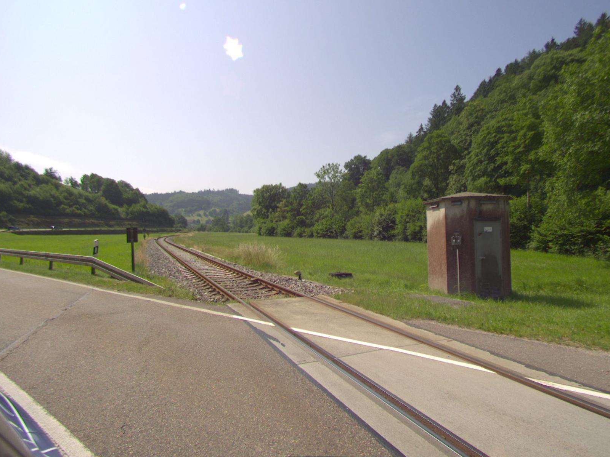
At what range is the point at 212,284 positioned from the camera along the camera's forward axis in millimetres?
11443

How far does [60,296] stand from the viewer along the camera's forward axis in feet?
29.9

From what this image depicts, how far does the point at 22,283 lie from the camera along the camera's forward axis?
11831 millimetres

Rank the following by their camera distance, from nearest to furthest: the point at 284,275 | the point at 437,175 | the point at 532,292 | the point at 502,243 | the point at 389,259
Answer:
1. the point at 502,243
2. the point at 532,292
3. the point at 284,275
4. the point at 389,259
5. the point at 437,175

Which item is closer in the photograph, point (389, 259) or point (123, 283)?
point (123, 283)

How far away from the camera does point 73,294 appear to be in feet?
30.7

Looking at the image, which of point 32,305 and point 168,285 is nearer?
point 32,305

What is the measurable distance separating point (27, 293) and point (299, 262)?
659 inches

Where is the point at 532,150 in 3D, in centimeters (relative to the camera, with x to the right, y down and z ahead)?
(1811, -605, 2957)

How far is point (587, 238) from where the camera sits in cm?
2343

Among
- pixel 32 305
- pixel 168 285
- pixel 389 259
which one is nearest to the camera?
pixel 32 305

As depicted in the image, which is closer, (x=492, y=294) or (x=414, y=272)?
(x=492, y=294)

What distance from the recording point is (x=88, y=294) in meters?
9.32

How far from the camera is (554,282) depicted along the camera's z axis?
14097mm

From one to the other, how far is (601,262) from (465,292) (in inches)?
672

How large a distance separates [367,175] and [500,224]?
2582 inches

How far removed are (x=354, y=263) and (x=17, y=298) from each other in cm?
1731

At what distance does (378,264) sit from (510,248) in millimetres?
12852

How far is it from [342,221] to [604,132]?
5595 centimetres

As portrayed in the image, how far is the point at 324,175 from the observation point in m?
79.7

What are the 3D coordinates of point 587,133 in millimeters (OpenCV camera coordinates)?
(13741, -4483, 17933)

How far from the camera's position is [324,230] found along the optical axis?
3073 inches

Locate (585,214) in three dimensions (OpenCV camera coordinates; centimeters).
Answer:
(1547, -74, 2033)
